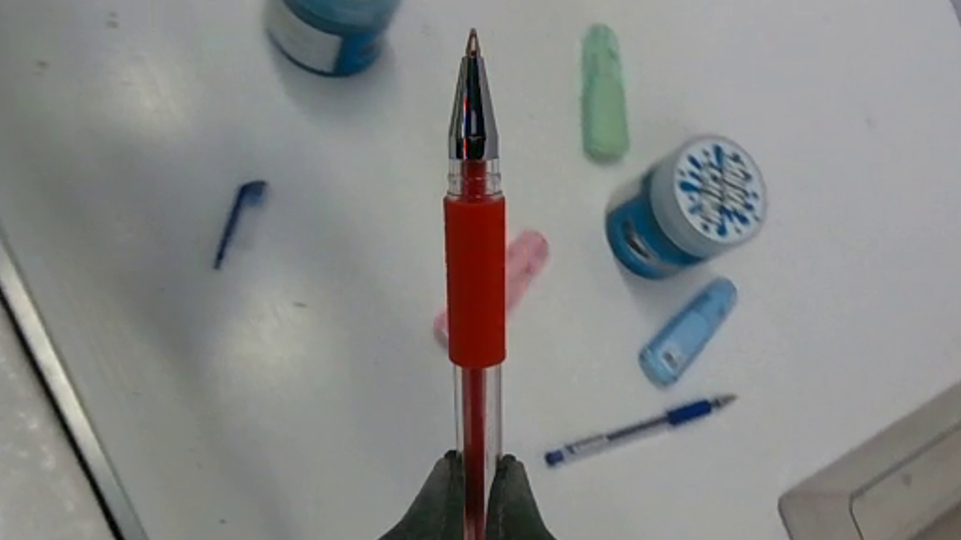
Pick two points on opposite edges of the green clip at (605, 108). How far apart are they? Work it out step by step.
True size: about 8.6 cm
Edges: (605, 27), (605, 163)
Apparent size = 163 - 27 = 136 px
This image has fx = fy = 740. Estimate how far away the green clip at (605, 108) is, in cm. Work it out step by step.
Distance from the camera = focal length * true size / apparent size = 740 * 8.6 / 136 = 46.8 cm
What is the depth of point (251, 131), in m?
0.372
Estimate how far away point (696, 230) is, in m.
0.383
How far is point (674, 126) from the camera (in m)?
0.472
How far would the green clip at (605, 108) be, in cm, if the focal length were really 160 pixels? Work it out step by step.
Distance from the camera = focal length * true size / apparent size = 160 * 8.6 / 136 = 10.1 cm
